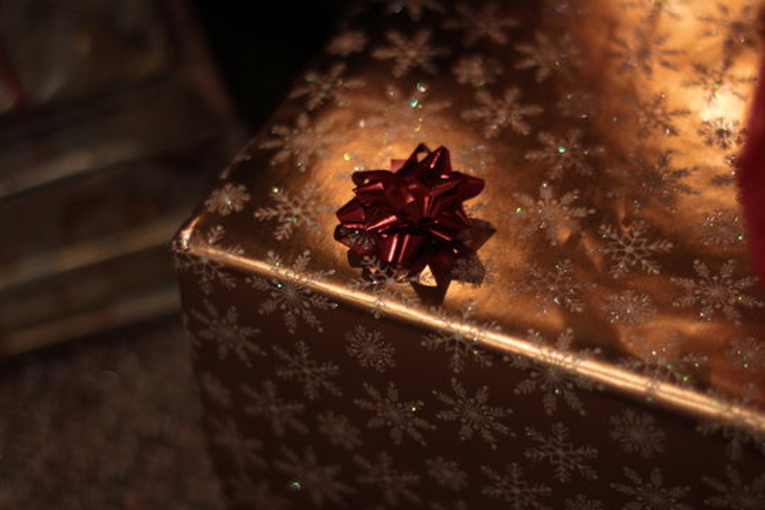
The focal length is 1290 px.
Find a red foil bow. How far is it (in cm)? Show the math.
Pixel: (412, 216)
Edge pixels: (335, 230), (482, 189)
Span in pixels = √((482 − 335)² + (230 − 189)²) = 153 px
True span ≈ 5.2 cm
Depth = focal length × true span / span in pixels = 1290 × 5.2 / 153 = 43.8 cm
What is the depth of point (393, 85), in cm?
50.0
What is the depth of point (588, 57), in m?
0.505
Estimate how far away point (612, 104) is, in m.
0.488
